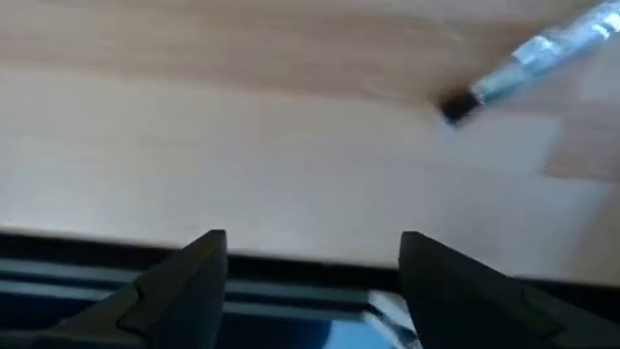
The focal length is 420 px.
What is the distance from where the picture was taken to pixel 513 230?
0.502ft

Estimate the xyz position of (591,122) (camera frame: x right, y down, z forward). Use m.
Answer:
(0.084, -0.016, 0.131)

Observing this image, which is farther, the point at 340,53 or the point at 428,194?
the point at 428,194

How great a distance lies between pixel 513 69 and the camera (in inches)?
4.77

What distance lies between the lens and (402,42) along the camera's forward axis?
0.12m

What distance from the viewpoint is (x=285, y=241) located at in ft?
0.51

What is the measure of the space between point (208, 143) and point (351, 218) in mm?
57

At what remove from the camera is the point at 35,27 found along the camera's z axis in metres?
0.11

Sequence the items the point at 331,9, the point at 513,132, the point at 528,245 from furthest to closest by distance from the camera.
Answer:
1. the point at 528,245
2. the point at 513,132
3. the point at 331,9

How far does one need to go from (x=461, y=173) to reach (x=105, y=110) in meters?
0.12

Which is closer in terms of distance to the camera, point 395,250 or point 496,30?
point 496,30

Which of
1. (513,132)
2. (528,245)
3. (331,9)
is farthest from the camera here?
(528,245)

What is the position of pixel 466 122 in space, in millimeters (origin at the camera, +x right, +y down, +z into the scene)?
(47, -16, 130)

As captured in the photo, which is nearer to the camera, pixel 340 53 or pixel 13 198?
pixel 340 53

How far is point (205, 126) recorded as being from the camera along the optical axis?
13.0 cm

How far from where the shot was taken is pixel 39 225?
0.497 ft

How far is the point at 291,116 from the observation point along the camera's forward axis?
0.13 meters

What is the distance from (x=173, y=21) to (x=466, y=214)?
0.11 meters

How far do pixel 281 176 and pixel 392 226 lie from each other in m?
0.04

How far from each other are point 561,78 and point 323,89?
6.7 cm

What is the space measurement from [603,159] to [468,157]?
4.2 centimetres

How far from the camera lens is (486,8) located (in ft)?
0.37

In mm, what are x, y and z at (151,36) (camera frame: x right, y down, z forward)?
(-45, -39, 115)
